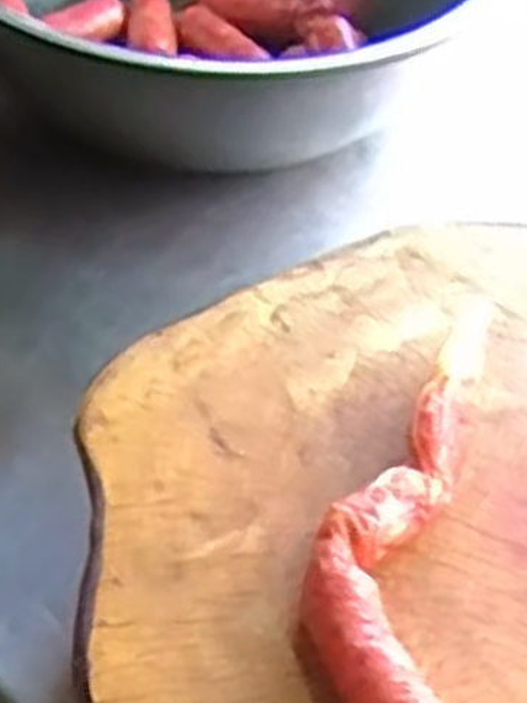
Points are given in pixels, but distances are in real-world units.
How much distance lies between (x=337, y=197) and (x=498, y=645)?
373 millimetres

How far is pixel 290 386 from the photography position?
481mm

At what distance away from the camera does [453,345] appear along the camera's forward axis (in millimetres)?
481

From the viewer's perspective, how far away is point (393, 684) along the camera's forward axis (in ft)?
1.190

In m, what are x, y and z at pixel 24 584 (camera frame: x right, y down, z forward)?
(-0.111, 0.107, 0.504)

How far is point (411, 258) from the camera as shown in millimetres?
538

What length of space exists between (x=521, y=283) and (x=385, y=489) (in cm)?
16.1

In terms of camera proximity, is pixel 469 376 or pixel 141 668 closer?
pixel 141 668

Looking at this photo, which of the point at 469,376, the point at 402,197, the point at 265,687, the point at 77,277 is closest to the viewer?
the point at 265,687

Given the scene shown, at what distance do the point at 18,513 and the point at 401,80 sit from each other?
0.385 meters

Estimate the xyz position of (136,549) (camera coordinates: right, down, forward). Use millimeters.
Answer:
(-48, 75, 419)

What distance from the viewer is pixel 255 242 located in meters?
0.678

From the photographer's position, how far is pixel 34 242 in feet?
2.228

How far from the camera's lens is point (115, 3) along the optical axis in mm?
780

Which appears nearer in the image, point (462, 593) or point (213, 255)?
point (462, 593)

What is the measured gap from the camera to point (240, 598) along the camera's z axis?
410 mm

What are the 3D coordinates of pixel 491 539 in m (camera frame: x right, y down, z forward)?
(0.088, 0.073, 0.435)

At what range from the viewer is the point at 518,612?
16.38 inches

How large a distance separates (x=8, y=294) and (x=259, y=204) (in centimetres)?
16.4

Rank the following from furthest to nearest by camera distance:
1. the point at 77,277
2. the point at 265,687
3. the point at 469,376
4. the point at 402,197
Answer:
the point at 402,197
the point at 77,277
the point at 469,376
the point at 265,687

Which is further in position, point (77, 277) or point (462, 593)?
point (77, 277)

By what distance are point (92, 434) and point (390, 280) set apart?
0.161m

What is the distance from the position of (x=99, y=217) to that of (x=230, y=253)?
8.8 cm
